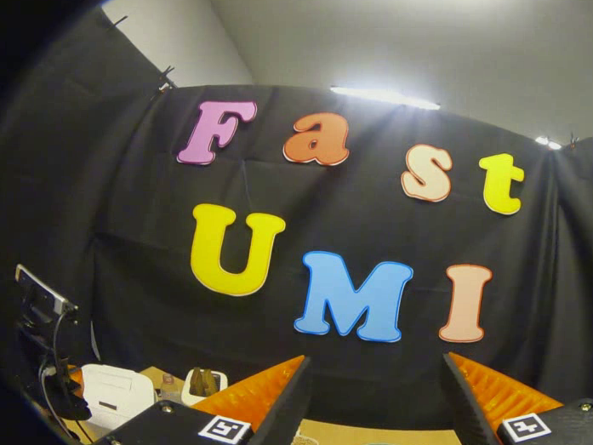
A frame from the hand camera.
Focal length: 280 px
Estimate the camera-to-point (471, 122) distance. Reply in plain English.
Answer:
It's roughly 89.2 centimetres from the lens.
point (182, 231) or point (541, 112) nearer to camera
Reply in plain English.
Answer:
Going with point (182, 231).
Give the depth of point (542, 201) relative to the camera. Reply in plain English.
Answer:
Roughly 74.3 centimetres from the viewpoint.
